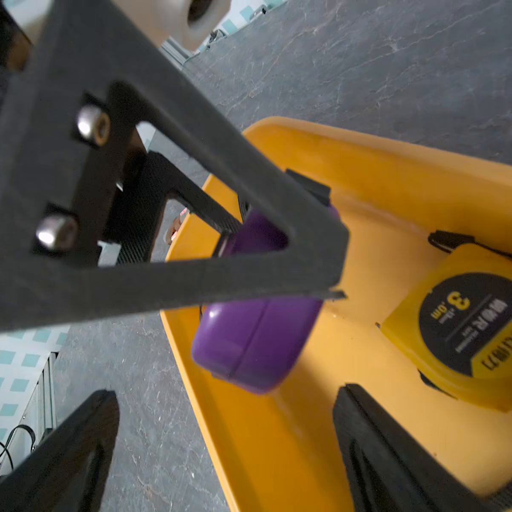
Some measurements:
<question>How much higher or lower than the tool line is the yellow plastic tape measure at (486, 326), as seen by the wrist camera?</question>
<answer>In the eye-in-hand camera, the up/down gap between the gripper's aim and the yellow plastic tape measure at (486, 326) is 0.4 inches up.</answer>
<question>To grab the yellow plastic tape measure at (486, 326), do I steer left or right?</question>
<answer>Compared with the jaws, the yellow plastic tape measure at (486, 326) is off to the right.</answer>
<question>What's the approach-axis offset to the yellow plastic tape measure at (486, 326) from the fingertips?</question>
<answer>The approach-axis offset between the TCP and the yellow plastic tape measure at (486, 326) is 1.1 inches.</answer>
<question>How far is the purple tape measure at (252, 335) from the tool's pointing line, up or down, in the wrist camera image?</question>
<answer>In the wrist view, the vertical jog that puts the tool tip in line with the purple tape measure at (252, 335) is 1.1 inches up.</answer>
